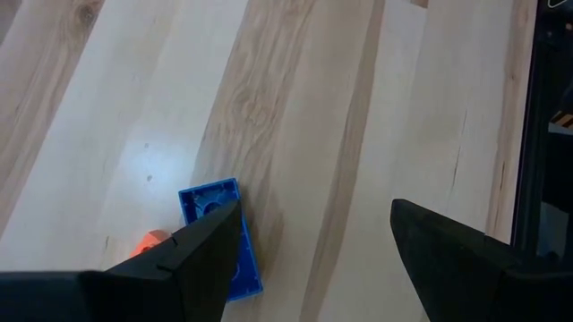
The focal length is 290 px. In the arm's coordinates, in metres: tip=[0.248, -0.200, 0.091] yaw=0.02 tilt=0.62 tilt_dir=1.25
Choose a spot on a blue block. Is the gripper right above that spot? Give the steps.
Blue block: at (201, 198)
Going straight down, the gripper lands at: (275, 221)
Error right in the picture ≈ -0.046 m
Error up in the picture ≈ 0.012 m
Picture right, in the arm's axes = (cos(yaw), sin(yaw)) = (cos(0.02), sin(0.02)) = (1.000, 0.020)
Picture up, in the arm's axes = (-sin(yaw), cos(yaw)) = (-0.020, 1.000)
Move = error right × picture right + error up × picture up = -0.046 × (1.000, 0.020) + 0.012 × (-0.020, 1.000) = (-0.046, 0.011) m
Target = tip + move = (0.248, -0.200) + (-0.046, 0.011) = (0.202, -0.189) m
Distance to move = √((-0.046)² + 0.011²) = 0.047 m
Lined up (within 0.02 m)? 0.047 ≥ 0.02, so no
